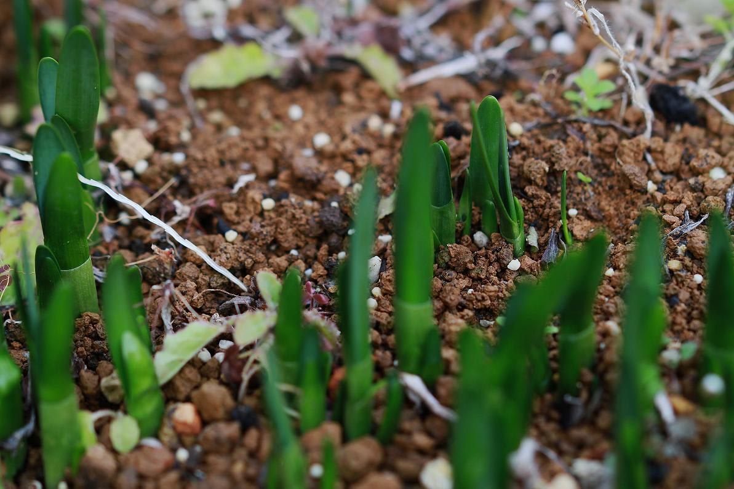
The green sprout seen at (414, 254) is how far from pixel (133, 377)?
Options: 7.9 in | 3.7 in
3.7 in
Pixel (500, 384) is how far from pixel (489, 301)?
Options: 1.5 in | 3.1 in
3.1 in
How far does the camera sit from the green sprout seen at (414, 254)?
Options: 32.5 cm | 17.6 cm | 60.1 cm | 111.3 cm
32.5 cm
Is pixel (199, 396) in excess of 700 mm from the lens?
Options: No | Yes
No
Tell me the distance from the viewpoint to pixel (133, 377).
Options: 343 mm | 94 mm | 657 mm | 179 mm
343 mm
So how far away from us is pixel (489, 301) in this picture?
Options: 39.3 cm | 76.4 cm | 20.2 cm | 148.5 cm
39.3 cm
